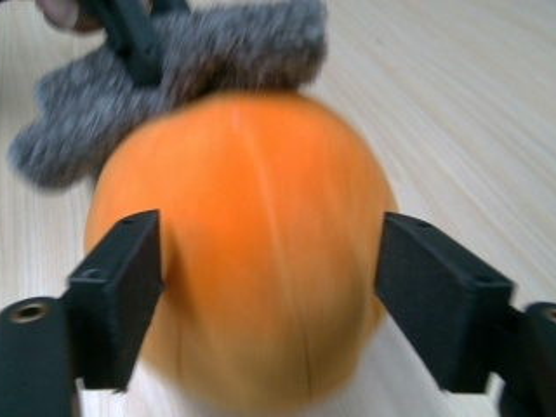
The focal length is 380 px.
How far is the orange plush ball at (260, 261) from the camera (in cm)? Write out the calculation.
Real size ≈ 10.8 cm
Endpoints: (183, 110), (327, 391)
Size in pixels = √((327 - 183)² + (391 - 110)²) = 316 px
Depth = focal length × real size / size in pixels = 380 × 10.8 / 316 = 13.0 cm
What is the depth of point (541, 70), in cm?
31.9
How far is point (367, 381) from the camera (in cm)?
17.1
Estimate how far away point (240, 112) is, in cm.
13.1
